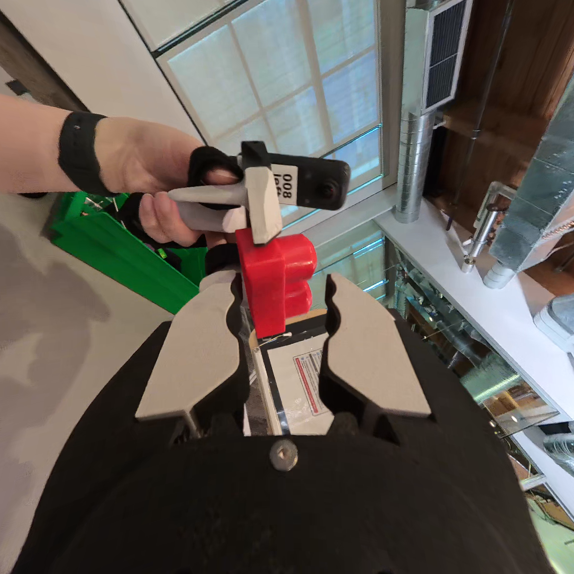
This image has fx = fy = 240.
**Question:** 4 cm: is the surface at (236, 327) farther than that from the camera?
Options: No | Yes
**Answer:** Yes

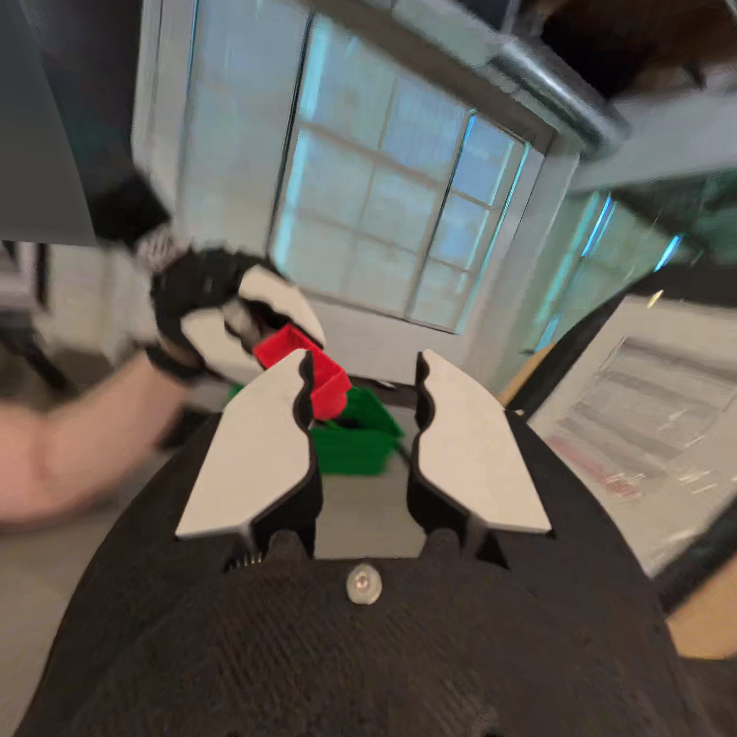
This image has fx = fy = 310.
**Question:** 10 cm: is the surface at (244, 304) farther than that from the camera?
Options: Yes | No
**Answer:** Yes

